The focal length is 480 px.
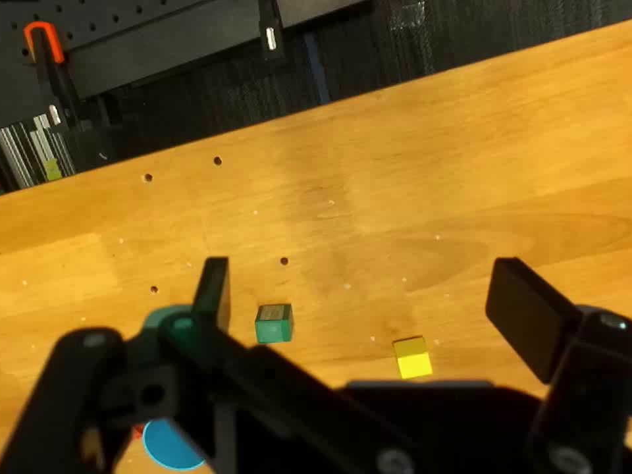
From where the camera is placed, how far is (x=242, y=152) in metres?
0.50

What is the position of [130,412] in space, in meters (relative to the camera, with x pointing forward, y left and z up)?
(0.110, 0.043, -0.041)

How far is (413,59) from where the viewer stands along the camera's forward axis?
119.5 centimetres

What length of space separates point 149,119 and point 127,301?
0.83 m

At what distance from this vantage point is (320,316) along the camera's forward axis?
0.55 metres

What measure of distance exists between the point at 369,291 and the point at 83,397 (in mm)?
467

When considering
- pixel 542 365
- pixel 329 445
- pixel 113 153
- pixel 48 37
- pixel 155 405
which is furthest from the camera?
pixel 113 153

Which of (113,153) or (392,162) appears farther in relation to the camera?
(113,153)

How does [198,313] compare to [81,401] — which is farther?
[198,313]

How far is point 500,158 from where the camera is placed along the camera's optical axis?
494 mm

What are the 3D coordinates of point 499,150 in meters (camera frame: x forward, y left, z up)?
(0.492, -0.179, 0.085)

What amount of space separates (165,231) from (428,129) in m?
0.30

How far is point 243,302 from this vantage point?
0.55 meters

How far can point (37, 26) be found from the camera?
17.67 inches

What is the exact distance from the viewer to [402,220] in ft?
1.69

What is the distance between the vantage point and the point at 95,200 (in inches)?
20.56

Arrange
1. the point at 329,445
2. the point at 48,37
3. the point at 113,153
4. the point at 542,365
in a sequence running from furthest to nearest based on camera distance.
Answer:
the point at 113,153
the point at 48,37
the point at 542,365
the point at 329,445

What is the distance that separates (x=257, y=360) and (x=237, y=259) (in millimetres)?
450

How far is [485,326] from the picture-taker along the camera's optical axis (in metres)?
0.55

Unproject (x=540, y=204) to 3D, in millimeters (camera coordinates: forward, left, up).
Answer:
(505, -224, 33)

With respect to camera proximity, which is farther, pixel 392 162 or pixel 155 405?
pixel 392 162

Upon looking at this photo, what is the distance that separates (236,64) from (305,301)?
2.813 feet

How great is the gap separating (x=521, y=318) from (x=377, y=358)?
1.412 feet
